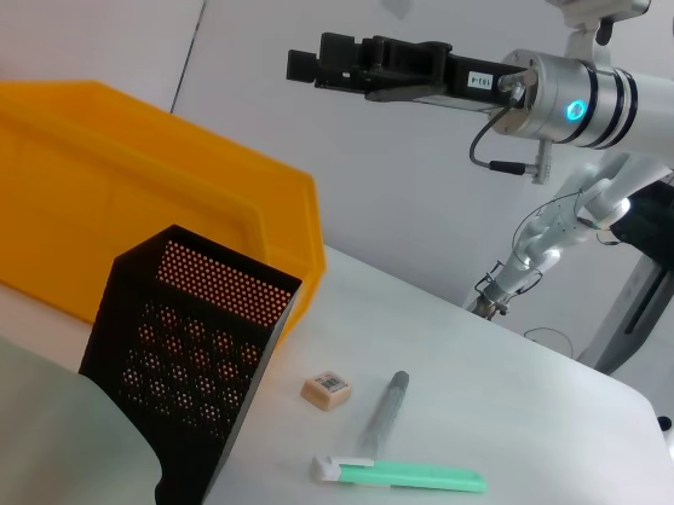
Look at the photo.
How wide is the eraser from the gripper's point of view? Use millimeters. Roughly is fine. about 29 mm
Judging from the image, how far is the eraser at pixel [327, 389] from the pen holder at pixel [193, 314]? Use millimeters. Roughly is fine. about 201 mm
